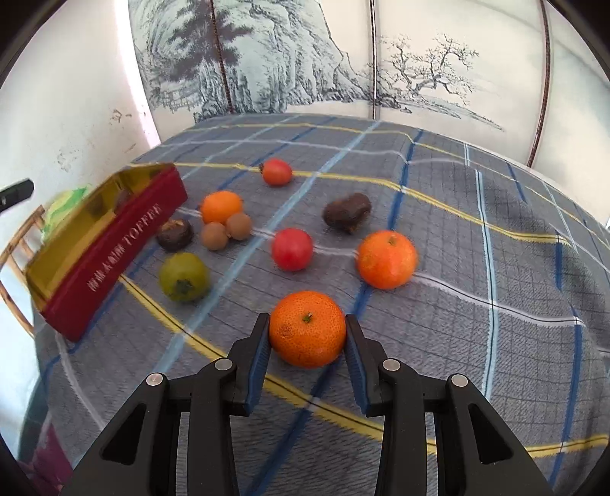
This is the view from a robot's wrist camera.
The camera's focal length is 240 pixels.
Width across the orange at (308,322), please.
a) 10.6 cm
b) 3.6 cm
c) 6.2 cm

b)

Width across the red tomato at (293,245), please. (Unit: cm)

2.9 cm

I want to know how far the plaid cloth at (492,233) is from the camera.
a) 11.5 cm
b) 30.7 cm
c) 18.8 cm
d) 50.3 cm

c)

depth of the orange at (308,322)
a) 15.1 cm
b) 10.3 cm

b)

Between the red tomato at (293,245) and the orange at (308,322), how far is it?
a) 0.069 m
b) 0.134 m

a)

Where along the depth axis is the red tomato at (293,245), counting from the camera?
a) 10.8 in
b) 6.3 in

b)

